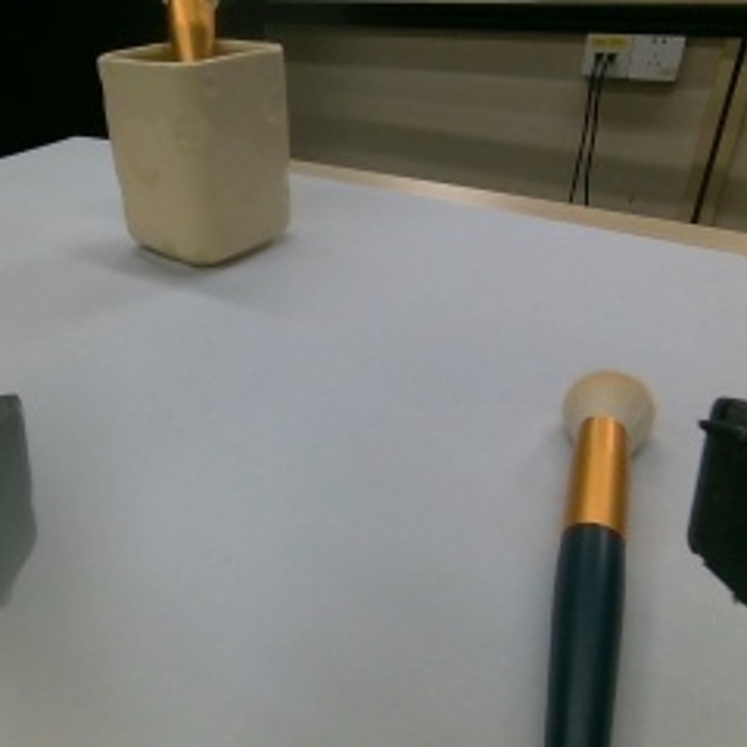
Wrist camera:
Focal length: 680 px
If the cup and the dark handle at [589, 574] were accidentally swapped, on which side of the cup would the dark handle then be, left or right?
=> left
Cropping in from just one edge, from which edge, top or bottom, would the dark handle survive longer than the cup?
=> top
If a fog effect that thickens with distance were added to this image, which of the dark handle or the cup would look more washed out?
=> the cup
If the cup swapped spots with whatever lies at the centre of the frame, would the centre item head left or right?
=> left
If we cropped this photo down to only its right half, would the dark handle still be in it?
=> yes
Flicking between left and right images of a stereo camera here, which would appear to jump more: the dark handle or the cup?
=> the dark handle
